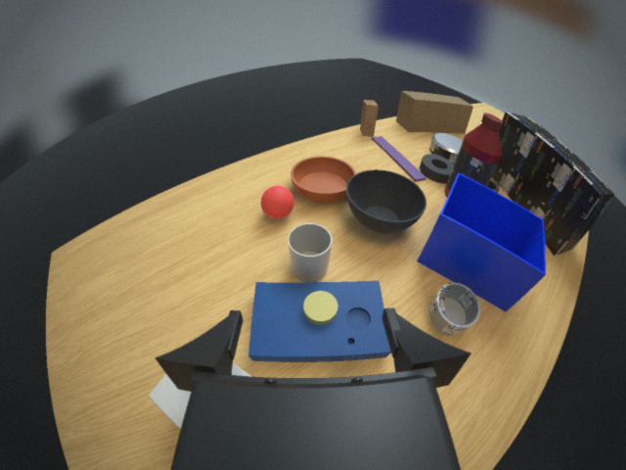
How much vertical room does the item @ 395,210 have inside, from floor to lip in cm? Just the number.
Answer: 4.4
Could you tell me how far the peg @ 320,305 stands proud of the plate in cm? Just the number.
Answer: 0.8
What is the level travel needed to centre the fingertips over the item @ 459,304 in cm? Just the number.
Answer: 15.2
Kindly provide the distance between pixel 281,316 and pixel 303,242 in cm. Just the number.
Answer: 8.9
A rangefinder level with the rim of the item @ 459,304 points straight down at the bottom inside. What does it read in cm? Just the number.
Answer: 2.4
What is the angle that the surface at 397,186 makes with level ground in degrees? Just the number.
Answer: 68
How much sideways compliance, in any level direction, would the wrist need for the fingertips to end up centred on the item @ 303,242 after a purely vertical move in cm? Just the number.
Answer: 10.4
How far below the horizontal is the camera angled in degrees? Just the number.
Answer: 48
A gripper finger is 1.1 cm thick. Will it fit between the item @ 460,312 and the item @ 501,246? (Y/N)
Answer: Y
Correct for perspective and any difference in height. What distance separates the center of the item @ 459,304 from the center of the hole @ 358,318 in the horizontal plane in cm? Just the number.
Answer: 10.4
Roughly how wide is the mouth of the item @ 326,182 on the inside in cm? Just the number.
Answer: 8.7
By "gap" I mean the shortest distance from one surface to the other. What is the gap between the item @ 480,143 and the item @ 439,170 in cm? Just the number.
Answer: 0.6
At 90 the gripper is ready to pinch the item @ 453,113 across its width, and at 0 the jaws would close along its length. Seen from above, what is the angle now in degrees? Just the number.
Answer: 12
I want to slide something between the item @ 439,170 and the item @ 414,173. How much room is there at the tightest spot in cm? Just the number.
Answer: 0.6
